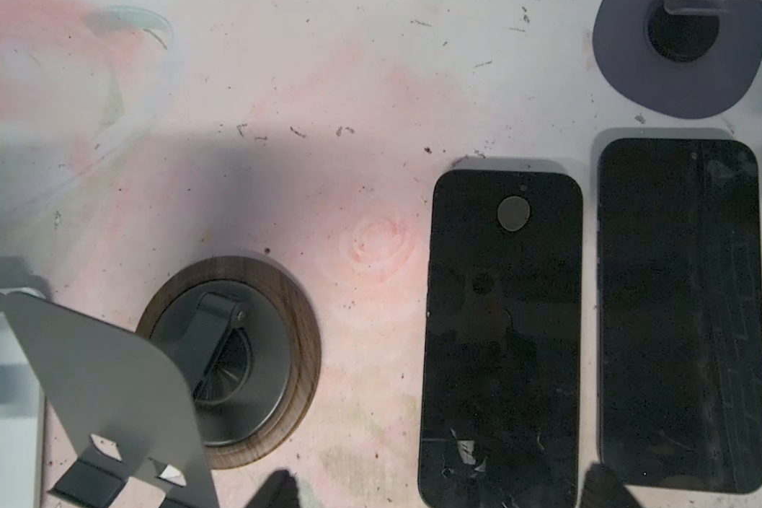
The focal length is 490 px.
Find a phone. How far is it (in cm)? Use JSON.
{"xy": [500, 379], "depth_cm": 22.8}
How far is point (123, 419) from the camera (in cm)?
17.7
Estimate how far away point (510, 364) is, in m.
0.228
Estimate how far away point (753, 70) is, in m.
0.246
